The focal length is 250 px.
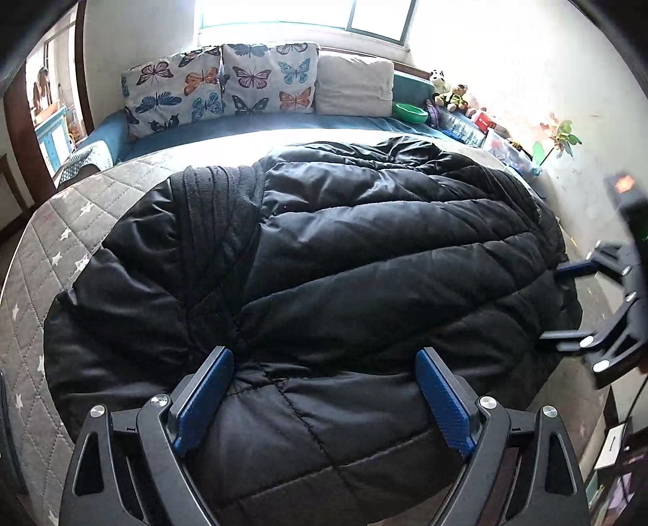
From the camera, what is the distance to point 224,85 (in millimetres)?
882

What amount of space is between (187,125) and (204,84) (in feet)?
0.761

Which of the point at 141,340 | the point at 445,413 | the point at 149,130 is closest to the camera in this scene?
the point at 445,413

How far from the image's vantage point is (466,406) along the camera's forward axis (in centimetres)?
6.9

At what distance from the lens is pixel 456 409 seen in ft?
0.234

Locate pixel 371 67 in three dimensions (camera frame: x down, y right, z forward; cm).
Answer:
(-129.7, 28.8, 109.4)

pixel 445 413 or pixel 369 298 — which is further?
pixel 369 298

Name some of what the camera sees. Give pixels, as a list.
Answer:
- grey star-patterned mattress (60, 226)
- large black quilted puffer jacket (344, 263)
- doorway (44, 117)
- green bowl (411, 113)
- beige pillow (354, 87)

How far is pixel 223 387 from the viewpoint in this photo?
10.1 cm

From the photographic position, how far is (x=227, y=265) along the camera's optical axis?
0.455 feet

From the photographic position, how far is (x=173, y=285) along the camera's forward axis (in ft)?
0.420

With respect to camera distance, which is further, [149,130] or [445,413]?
[149,130]

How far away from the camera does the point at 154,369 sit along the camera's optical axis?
0.112m

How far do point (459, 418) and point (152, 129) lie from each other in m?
1.426

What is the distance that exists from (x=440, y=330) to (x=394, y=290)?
36 mm

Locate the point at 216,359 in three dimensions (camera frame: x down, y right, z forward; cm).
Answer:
(3.6, -4.9, 10.3)

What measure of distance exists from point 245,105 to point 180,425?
1398mm

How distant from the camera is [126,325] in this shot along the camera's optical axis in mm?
104
